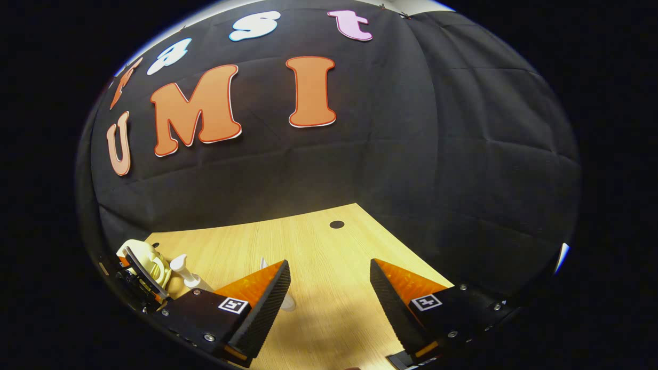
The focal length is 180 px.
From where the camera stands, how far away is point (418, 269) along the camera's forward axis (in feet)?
1.113

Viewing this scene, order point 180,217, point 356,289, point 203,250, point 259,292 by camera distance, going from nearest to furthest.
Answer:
point 259,292, point 356,289, point 203,250, point 180,217

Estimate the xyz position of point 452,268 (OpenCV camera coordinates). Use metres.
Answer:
(0.643, 0.484, 0.611)

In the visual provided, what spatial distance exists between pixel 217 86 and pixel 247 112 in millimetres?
158

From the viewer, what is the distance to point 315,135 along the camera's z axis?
564 mm

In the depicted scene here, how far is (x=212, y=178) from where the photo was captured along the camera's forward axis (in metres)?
0.497

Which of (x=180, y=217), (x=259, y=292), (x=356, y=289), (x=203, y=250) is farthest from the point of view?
(x=180, y=217)

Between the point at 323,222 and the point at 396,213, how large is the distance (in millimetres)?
328

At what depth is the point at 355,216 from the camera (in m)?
0.647

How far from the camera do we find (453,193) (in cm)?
56.0

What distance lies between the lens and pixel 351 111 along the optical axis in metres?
0.574

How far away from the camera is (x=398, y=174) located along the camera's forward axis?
2.142 feet

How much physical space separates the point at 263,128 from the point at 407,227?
733 millimetres

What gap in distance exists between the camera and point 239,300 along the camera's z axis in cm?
6.4

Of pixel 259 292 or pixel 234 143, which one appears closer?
pixel 259 292

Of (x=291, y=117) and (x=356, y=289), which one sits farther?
(x=291, y=117)

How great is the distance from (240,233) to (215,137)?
0.396 m

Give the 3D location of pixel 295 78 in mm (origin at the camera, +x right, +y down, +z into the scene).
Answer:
(-107, -395, 451)

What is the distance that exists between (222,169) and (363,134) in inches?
21.02

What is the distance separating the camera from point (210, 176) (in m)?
0.491

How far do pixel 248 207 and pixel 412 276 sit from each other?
24.27 inches

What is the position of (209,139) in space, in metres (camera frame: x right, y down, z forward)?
(-0.381, -0.168, 0.434)

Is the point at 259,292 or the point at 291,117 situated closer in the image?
the point at 259,292
